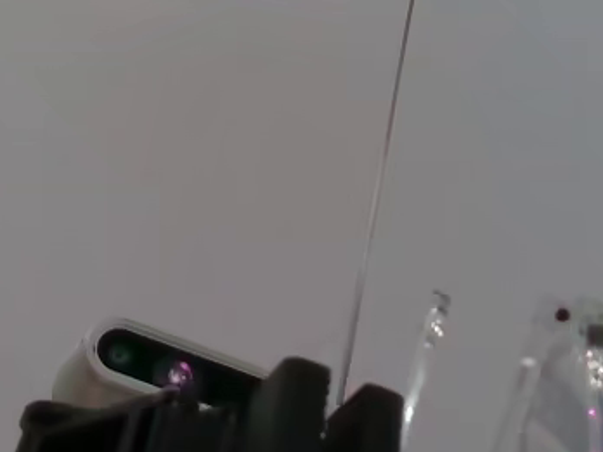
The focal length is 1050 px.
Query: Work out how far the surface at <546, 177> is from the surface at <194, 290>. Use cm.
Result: approximately 25.2 cm
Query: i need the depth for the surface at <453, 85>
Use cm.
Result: approximately 72.5 cm
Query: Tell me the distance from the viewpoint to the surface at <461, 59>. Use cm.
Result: approximately 72.6 cm
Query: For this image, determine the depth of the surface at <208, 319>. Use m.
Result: approximately 0.698 m
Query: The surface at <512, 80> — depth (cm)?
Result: approximately 72.8 cm
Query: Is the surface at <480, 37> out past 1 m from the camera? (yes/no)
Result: no
